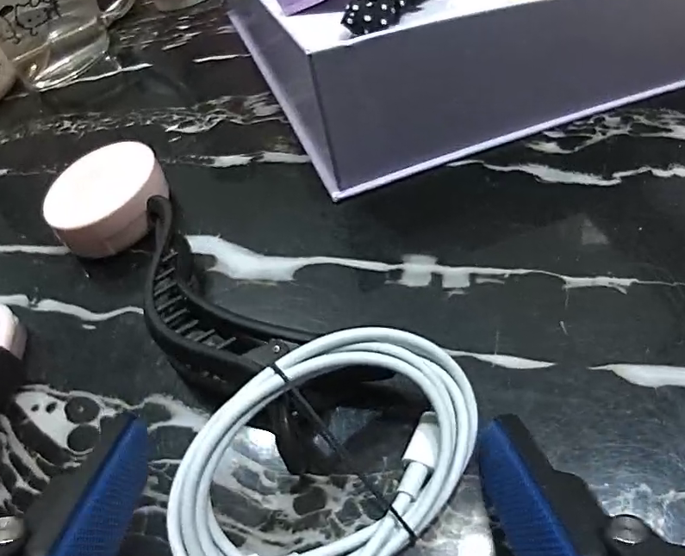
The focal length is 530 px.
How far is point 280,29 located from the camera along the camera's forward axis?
0.169 m

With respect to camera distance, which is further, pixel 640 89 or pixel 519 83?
pixel 640 89

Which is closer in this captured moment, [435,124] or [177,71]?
[435,124]

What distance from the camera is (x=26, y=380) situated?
0.520 ft

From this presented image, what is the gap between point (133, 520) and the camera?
4.88 inches

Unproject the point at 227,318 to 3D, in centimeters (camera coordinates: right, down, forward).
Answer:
(-3.2, 1.1, 14.3)

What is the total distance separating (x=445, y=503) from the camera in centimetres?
11.7

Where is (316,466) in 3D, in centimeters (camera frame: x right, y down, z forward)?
(-0.6, 4.8, 12.8)

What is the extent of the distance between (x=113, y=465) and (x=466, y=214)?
0.435ft

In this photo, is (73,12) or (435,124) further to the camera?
(73,12)

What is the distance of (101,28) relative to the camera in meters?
0.313

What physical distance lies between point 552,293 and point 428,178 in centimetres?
6.5

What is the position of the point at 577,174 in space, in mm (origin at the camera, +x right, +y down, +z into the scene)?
(86, -38, 178)

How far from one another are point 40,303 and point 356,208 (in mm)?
126

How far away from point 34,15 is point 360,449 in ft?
1.049

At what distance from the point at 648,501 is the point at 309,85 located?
0.153 metres

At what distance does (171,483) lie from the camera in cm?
13.0

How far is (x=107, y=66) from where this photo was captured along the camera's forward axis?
316mm

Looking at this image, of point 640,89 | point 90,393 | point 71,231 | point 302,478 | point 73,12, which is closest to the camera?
point 302,478

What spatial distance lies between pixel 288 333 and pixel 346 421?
0.028 metres

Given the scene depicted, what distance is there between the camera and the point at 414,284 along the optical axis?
0.523 ft

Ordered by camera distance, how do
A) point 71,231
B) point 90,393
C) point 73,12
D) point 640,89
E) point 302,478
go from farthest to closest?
point 73,12 → point 640,89 → point 71,231 → point 90,393 → point 302,478

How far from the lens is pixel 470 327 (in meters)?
0.147
